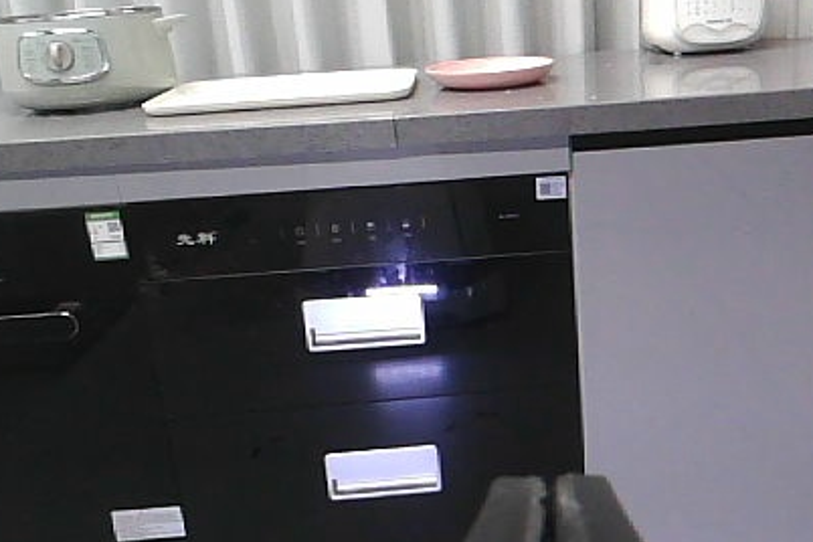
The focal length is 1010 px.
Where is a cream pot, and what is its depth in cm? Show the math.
Position in the image: (92, 57)
Endpoints: (77, 11), (85, 106)
Span in the image = √((85 − 77)² + (106 − 11)²) = 95 px
True span ≈ 13.2 cm
Depth = focal length × true span ÷ span in the image = 1010 × 13.2 ÷ 95 = 140.3 cm
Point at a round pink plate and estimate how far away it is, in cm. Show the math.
Position in the image: (496, 69)
Endpoints: (427, 72), (547, 72)
Span in the image = 547 − 427 = 120 px
True span ≈ 17.6 cm
Depth = focal length × true span ÷ span in the image = 1010 × 17.6 ÷ 120 = 148.1 cm
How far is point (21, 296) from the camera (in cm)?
134.3
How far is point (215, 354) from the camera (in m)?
1.389
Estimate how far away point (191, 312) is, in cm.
136.6
